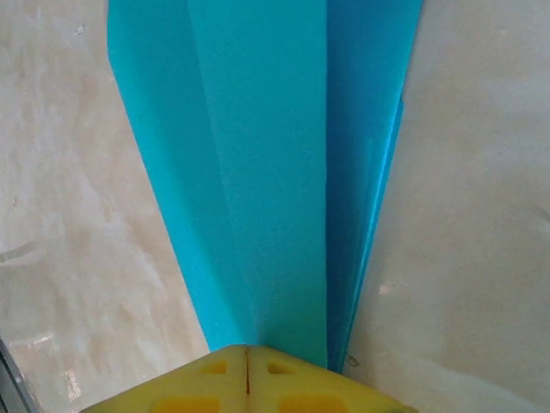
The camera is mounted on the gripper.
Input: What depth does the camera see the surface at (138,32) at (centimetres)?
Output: Close to 11.8 centimetres.
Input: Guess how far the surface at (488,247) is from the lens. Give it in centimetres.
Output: About 6.5 centimetres from the camera.
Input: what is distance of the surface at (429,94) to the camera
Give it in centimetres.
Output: 7.0 centimetres from the camera.
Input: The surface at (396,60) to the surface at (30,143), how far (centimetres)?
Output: Around 17.8 centimetres, point to point.
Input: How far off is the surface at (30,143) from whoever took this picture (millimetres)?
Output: 192 millimetres, roughly.
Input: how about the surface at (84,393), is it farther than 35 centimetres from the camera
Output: nope
